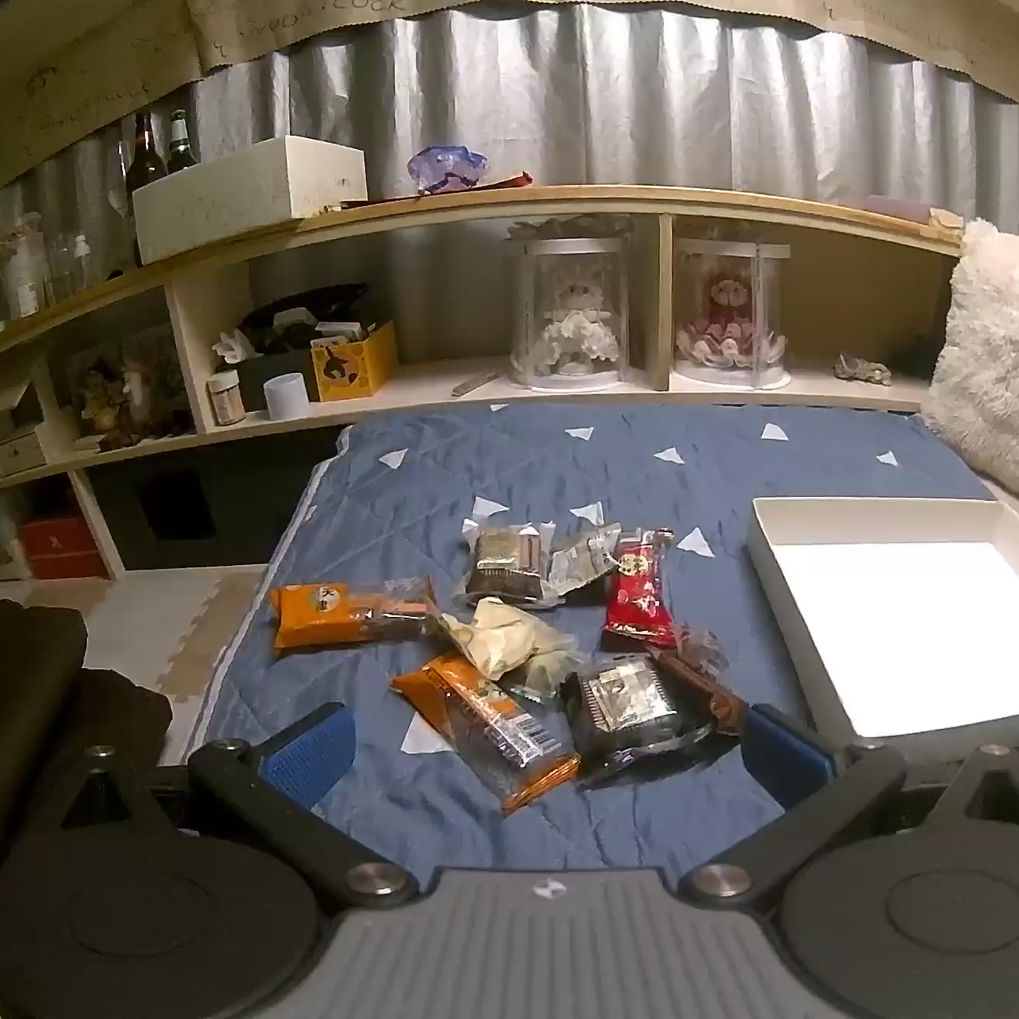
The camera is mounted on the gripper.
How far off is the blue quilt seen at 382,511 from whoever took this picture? 57.6 cm from the camera.
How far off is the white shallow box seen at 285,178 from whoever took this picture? 56.3 cm from the camera.
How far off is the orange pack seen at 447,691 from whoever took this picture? 36.9 cm from the camera.
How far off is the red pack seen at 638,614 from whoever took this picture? 44.6 cm from the camera.
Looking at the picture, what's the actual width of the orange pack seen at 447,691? Roughly 4.9 cm.
